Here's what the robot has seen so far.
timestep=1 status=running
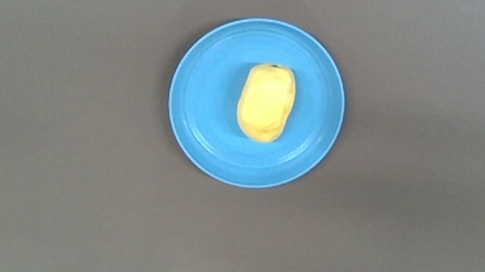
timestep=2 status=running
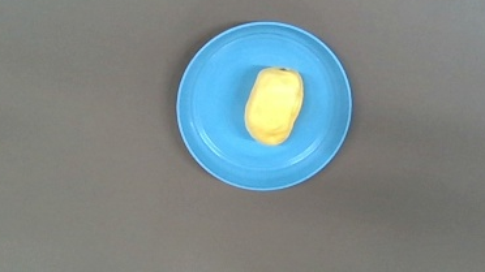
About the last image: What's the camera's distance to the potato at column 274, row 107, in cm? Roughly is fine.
Somewhere near 55 cm.
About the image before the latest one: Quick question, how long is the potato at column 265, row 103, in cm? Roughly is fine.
My estimate is 9 cm.
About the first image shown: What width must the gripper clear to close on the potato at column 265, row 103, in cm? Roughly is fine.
6 cm
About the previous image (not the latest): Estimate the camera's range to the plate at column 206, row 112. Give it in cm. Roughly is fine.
Maybe 58 cm.
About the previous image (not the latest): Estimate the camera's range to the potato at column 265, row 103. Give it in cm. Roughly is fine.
Estimated at 54 cm.
